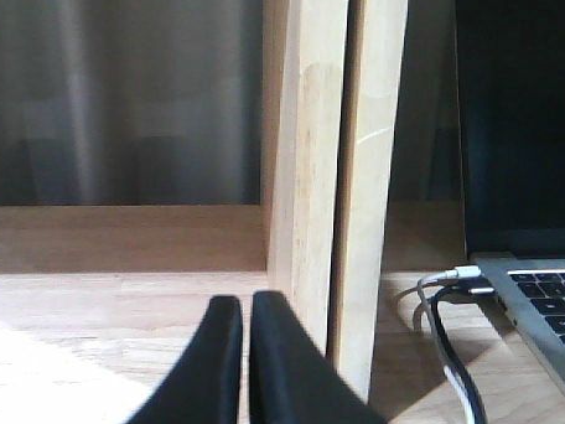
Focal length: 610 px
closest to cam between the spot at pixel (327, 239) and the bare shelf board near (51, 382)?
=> spot at pixel (327, 239)
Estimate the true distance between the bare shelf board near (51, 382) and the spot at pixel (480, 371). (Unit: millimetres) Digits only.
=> 256
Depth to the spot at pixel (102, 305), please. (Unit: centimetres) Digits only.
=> 42.7
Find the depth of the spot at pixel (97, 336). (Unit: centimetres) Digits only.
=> 39.6
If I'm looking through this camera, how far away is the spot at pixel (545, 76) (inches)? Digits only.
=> 19.5
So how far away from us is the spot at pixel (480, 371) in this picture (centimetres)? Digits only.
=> 38.8
